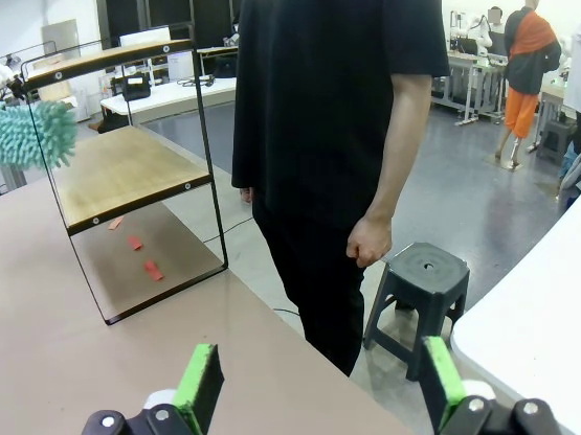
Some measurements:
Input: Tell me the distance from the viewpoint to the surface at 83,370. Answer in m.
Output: 0.407
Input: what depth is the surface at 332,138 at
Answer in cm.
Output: 63.9
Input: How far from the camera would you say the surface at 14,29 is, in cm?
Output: 370.2
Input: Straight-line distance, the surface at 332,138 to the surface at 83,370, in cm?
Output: 52.9
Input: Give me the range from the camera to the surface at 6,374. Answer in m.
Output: 0.388
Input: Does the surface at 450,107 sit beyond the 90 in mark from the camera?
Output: Yes.
